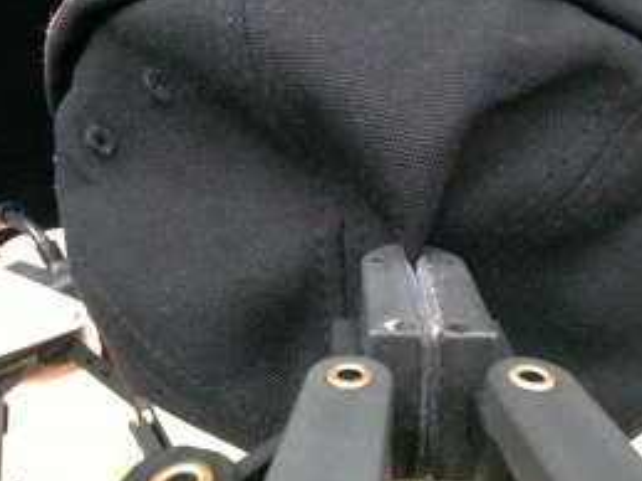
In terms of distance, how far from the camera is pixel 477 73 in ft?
0.32

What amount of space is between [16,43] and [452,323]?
44.53 inches

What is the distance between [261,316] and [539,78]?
0.08 m

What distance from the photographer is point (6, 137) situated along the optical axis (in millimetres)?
1082

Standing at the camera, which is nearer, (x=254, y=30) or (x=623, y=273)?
(x=254, y=30)

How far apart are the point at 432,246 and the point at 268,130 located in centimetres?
4.3

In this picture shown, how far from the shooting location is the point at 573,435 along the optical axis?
0.06 metres

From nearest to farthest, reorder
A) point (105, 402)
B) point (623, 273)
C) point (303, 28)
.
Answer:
1. point (303, 28)
2. point (623, 273)
3. point (105, 402)

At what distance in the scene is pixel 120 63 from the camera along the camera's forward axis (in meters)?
0.12

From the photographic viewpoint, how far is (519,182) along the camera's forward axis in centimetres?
10.8

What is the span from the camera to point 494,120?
0.10 metres

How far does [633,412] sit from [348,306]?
90mm

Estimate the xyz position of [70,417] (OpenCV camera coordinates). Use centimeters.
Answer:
(-18.5, 13.2, 40.6)

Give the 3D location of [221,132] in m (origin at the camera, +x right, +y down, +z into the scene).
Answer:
(-0.022, -0.024, 0.123)

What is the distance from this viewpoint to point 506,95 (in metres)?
0.10

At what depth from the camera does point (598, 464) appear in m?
0.05

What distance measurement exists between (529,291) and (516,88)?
0.05 meters

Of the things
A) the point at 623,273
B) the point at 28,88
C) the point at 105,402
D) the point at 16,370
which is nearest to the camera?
the point at 623,273

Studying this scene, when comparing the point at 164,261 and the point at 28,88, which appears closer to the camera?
the point at 164,261

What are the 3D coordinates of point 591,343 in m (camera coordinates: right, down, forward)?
(0.069, 0.026, 0.132)

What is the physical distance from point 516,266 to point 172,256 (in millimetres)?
80

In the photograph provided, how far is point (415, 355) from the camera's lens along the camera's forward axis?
0.255 ft
